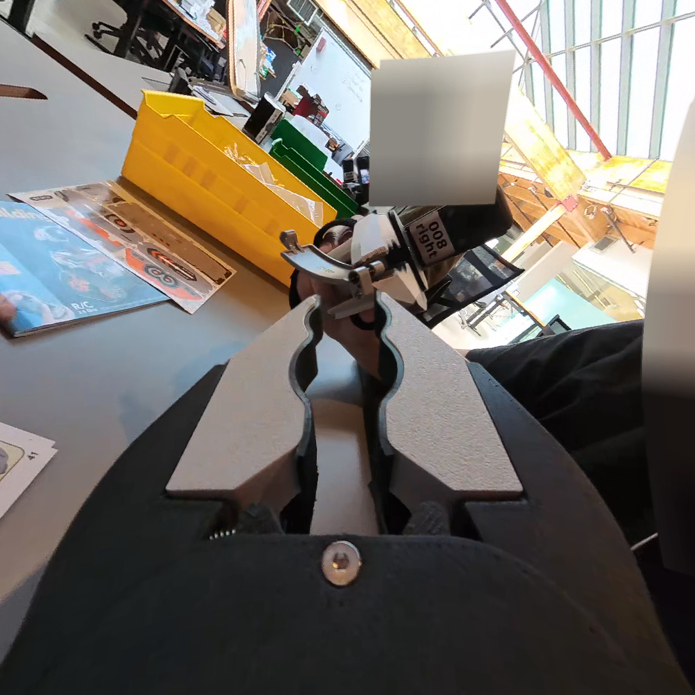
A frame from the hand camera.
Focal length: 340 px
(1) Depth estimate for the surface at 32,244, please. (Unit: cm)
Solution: The surface at 32,244 sits 25 cm from the camera.
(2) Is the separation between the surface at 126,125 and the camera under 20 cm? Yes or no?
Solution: No
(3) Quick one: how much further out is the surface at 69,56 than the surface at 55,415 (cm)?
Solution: Taking the surface at 55,415 as the reference, the surface at 69,56 is farther away by 38 cm.
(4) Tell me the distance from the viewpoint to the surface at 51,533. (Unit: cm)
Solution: The camera's distance to the surface at 51,533 comes out to 16 cm.
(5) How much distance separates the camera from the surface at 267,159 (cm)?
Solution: The depth at the surface at 267,159 is 56 cm.
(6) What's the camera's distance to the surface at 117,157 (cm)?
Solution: From where the picture was taken, the surface at 117,157 is about 43 cm away.
